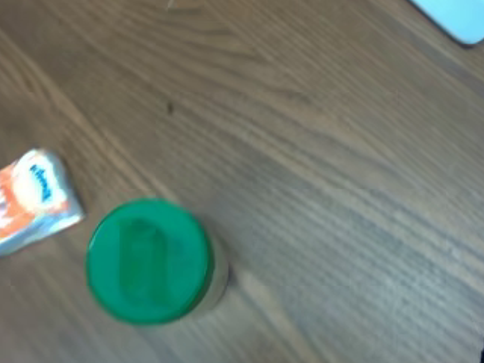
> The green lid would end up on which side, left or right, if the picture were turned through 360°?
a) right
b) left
b
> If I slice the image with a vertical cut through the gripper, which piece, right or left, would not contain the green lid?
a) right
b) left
a
